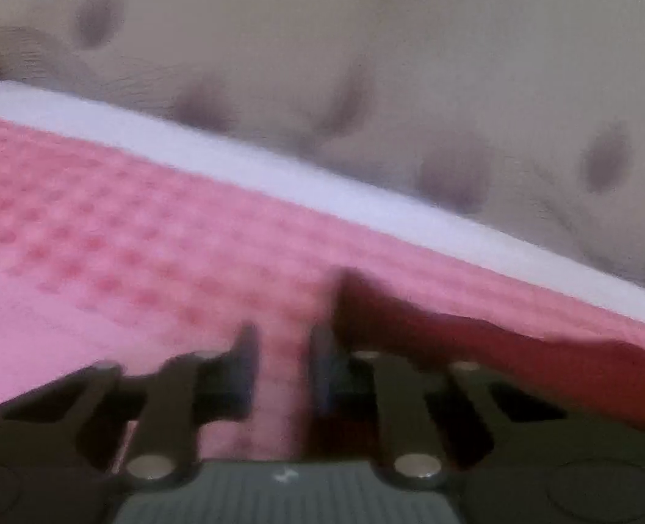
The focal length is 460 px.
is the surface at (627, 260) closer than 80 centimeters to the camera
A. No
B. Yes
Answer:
B.
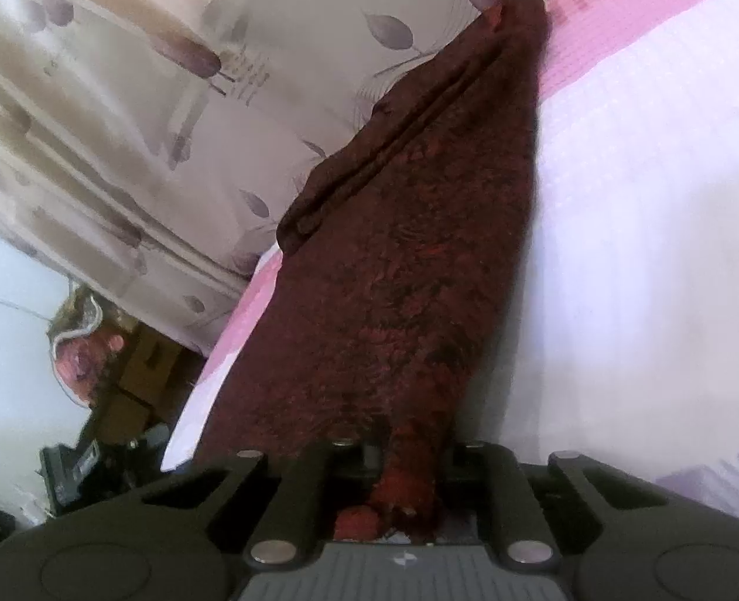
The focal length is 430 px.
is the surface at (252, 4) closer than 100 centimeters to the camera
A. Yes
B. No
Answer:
A.
